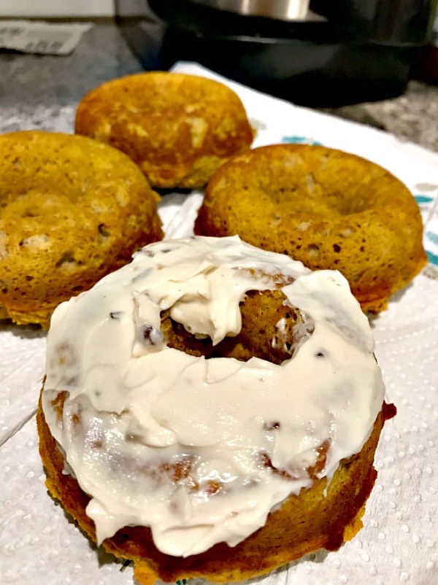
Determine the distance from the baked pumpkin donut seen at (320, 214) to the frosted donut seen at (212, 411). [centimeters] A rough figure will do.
Roughly 10 centimeters
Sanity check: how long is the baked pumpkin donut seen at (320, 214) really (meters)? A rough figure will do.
Roughly 0.07 meters
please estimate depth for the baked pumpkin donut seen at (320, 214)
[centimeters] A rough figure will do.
Roughly 29 centimeters
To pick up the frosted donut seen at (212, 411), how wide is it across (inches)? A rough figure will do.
Roughly 3 inches
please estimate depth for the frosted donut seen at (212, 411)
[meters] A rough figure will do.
Roughly 0.20 meters
